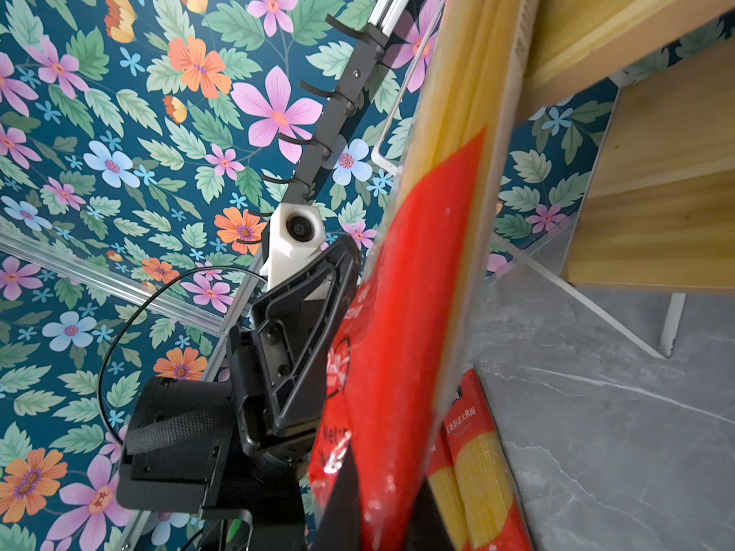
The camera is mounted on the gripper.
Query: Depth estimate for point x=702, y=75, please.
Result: 0.242 m or so.
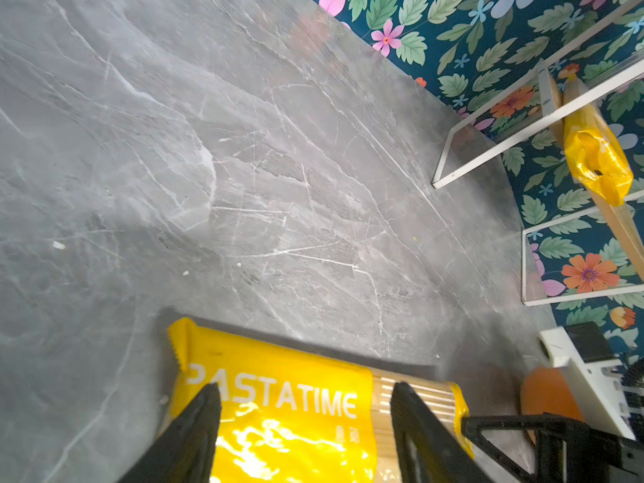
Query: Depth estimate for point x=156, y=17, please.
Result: 0.235 m or so.
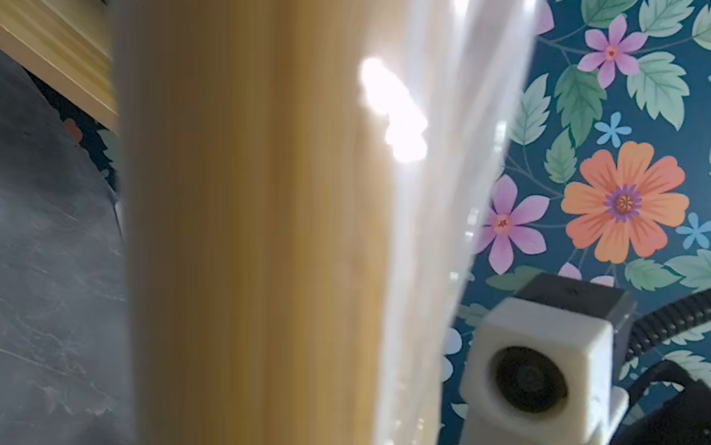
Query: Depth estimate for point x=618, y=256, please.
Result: 0.665 m or so.
